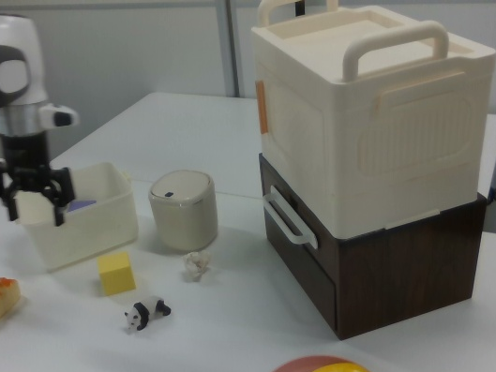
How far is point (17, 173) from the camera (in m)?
0.97
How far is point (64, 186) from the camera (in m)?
0.96
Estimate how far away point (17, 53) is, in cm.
84.1
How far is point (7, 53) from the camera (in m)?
0.82
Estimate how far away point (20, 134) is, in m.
0.92
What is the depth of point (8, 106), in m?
0.89
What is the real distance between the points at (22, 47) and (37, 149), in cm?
16.2
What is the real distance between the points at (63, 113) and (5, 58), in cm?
14.9
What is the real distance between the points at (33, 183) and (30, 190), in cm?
2.4
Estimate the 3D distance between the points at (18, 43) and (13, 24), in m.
0.03
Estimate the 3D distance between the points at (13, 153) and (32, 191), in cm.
8.1
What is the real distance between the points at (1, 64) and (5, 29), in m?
0.07
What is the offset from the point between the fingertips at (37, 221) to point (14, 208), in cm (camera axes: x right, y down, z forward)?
-4.3, -2.4, 0.3
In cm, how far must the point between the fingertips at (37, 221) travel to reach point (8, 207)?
5.5
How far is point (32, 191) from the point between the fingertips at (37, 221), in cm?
6.3
